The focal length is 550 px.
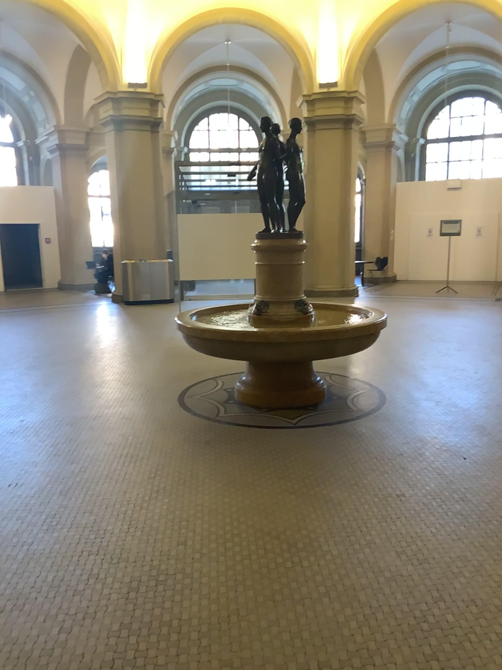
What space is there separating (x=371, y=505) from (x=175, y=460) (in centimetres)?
138

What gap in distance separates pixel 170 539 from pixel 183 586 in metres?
0.40

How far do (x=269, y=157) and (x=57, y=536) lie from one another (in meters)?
3.51

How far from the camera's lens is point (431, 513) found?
9.94 feet

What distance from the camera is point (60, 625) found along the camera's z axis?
7.26ft

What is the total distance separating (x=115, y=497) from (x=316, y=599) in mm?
1437

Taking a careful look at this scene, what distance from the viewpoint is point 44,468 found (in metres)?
3.69

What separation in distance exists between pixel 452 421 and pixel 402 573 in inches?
84.3

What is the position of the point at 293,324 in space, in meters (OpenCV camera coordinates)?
(0.36, -0.03, 4.63)

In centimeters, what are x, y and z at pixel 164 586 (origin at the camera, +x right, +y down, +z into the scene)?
(-38, 114, 244)

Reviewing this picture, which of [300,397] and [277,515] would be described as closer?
[277,515]

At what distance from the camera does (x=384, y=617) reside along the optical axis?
2227mm

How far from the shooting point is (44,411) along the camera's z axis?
483cm

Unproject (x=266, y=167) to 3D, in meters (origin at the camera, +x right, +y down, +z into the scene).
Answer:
(0.15, -1.42, 4.93)

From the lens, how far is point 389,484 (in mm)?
3389

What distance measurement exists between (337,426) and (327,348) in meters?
0.63

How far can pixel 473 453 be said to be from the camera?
3.81 metres

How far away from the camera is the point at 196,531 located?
2.89 meters

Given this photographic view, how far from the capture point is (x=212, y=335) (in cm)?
457
